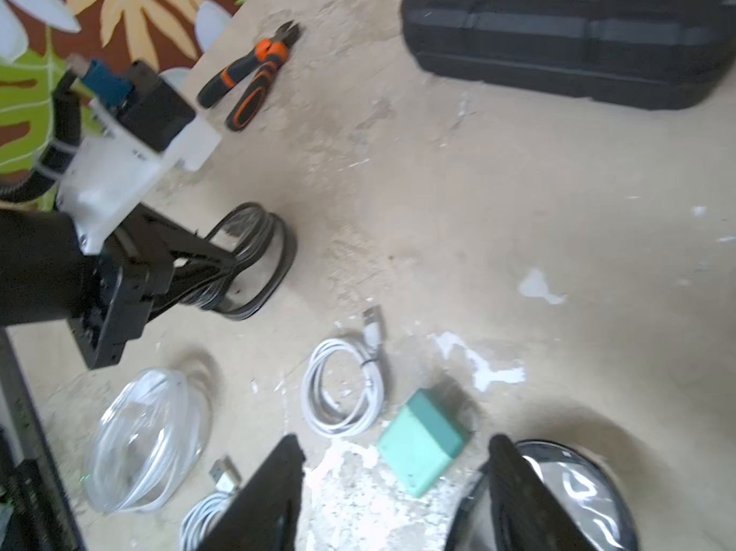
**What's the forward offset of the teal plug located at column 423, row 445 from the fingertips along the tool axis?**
0.085 metres

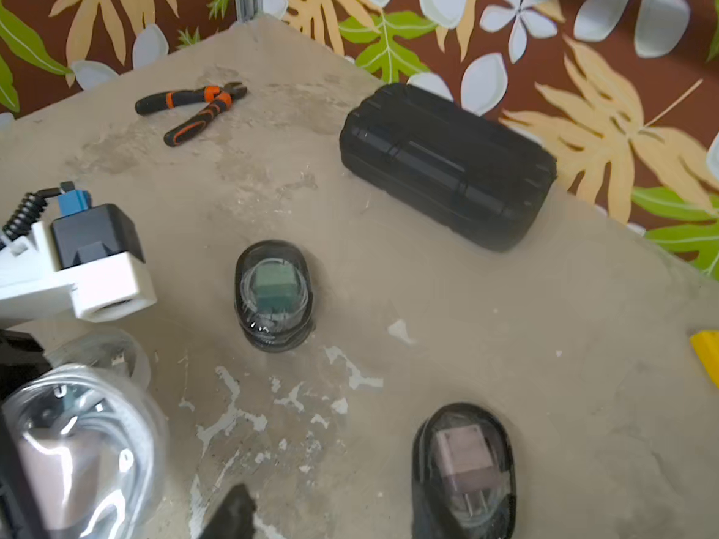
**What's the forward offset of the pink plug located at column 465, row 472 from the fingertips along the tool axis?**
0.164 metres

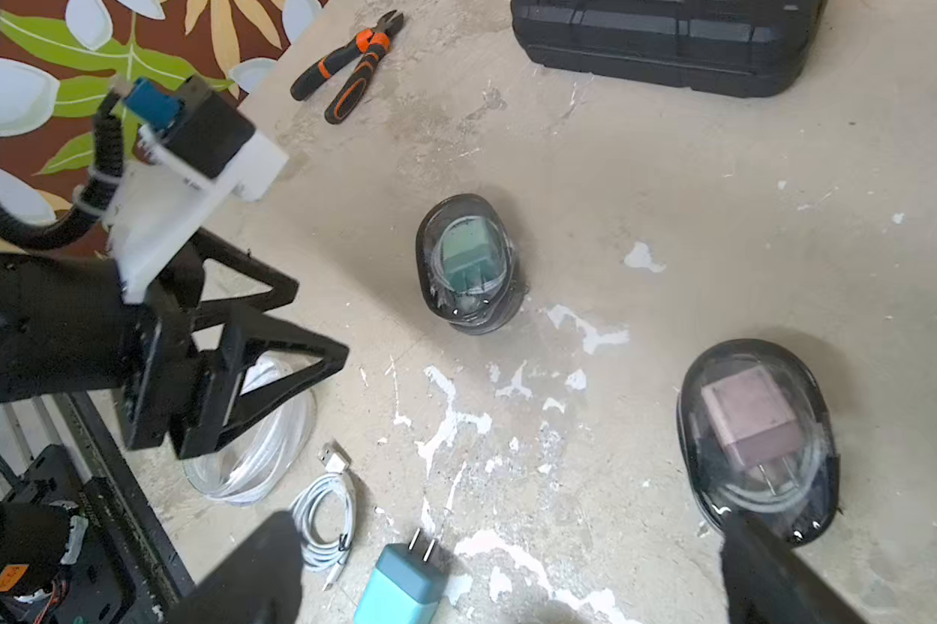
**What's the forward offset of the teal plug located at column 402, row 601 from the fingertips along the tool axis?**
0.123 metres

